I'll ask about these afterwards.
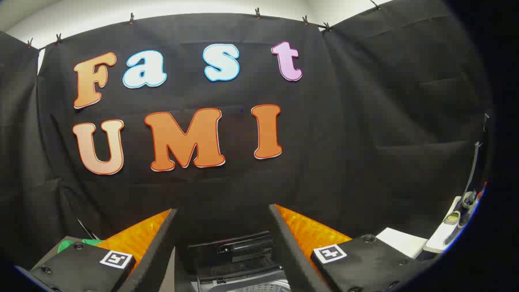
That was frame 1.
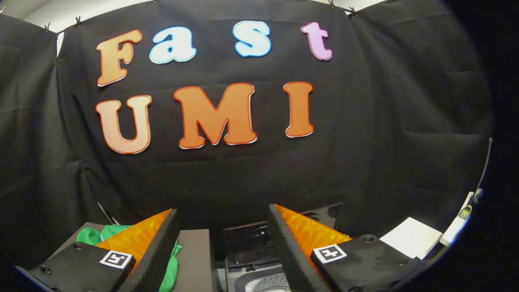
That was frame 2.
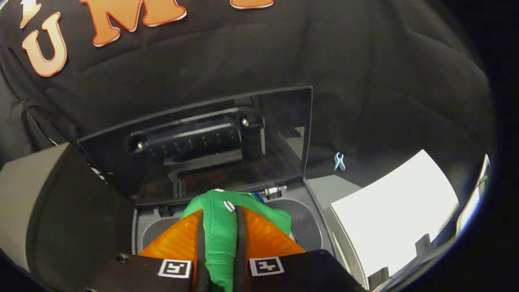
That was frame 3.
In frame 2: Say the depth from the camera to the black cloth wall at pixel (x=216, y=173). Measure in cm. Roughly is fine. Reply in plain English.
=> The black cloth wall at pixel (x=216, y=173) appears at a camera distance of 95 centimeters.
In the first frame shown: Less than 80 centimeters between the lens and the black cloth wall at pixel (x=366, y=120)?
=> No.
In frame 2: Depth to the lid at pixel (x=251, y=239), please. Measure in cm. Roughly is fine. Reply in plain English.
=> Along the camera's viewing axis, the lid at pixel (x=251, y=239) is 50 centimeters out.
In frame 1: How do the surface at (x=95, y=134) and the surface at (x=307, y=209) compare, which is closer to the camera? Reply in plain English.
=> The nearer to the camera, of the surface at (x=95, y=134) and the surface at (x=307, y=209), is the surface at (x=95, y=134).
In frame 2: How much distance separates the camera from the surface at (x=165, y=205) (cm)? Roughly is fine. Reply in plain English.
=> The surface at (x=165, y=205) lies at roughly 94 centimeters from the camera.
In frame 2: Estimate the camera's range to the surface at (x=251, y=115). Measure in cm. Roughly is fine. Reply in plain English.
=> The surface at (x=251, y=115) appears at a camera distance of 94 centimeters.
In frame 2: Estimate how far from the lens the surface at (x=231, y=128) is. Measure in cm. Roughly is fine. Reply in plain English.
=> Judging by eye, the surface at (x=231, y=128) is 92 centimeters from the camera.
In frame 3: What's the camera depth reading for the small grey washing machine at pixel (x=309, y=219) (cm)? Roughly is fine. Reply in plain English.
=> The estimated depth of the small grey washing machine at pixel (x=309, y=219) from the camera is 35 centimeters.
